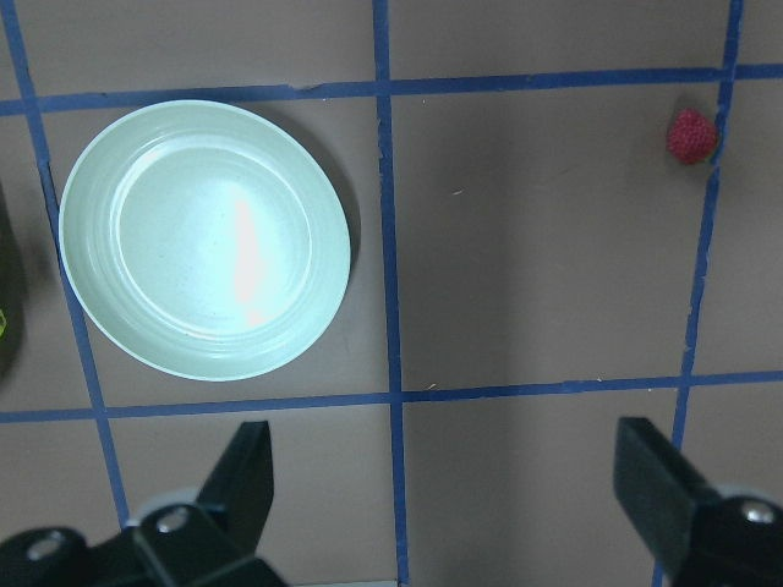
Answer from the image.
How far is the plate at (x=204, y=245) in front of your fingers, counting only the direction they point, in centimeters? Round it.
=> roughly 26 cm
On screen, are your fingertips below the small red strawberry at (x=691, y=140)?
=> yes
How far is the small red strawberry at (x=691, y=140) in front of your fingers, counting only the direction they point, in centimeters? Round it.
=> roughly 25 cm
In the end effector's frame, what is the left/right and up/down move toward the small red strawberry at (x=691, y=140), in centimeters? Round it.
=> right: 18 cm and up: 9 cm
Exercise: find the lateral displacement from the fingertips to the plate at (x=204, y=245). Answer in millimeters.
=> left: 160 mm
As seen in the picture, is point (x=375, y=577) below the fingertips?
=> yes
